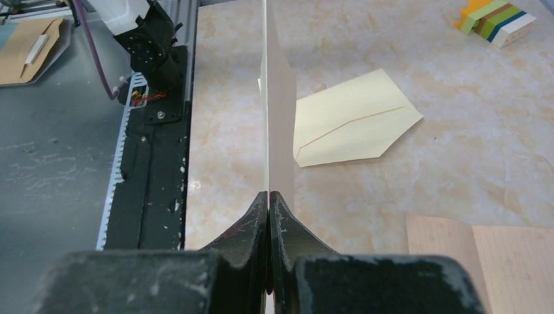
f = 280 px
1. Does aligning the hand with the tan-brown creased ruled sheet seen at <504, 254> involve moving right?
Yes.
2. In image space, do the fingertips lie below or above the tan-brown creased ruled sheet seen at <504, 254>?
Above.
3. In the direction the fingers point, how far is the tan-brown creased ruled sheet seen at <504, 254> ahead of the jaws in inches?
2.1
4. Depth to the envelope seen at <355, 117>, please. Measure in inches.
18.6
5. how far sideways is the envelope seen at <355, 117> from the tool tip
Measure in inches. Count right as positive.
+5.3
